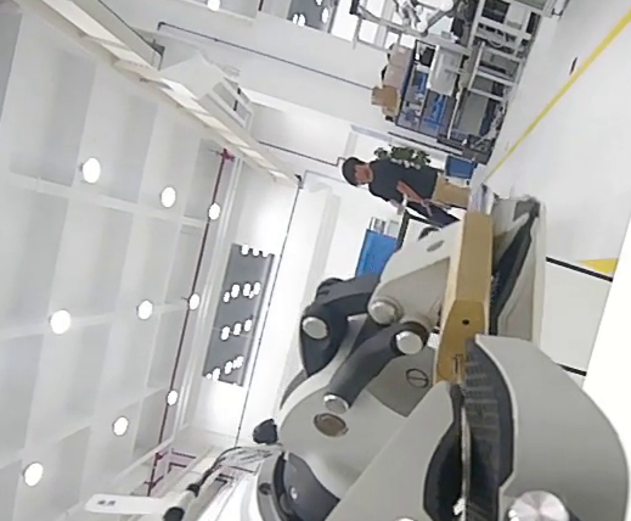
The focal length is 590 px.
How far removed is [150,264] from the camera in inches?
257.36

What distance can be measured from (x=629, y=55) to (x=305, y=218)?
13.905 ft

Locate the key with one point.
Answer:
[461,453]

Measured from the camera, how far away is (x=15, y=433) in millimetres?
4962

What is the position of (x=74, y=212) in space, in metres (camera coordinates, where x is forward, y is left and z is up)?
(5.297, 1.871, 0.399)

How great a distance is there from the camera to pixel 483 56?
6081 millimetres

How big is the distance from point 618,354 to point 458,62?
6.21 m

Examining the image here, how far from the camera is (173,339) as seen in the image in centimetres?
686.1

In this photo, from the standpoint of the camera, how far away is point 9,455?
4.92m

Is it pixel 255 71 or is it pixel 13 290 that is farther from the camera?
pixel 255 71

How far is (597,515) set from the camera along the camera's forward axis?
76mm

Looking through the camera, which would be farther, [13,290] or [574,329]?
[13,290]

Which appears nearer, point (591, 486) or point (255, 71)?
point (591, 486)

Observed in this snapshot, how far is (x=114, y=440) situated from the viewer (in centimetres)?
621.8

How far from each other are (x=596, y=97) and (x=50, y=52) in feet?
12.52

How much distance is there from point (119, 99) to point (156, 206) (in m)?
1.13

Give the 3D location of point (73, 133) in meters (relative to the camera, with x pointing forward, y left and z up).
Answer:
(5.173, 1.801, 0.989)

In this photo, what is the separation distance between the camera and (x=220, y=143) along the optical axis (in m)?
6.98
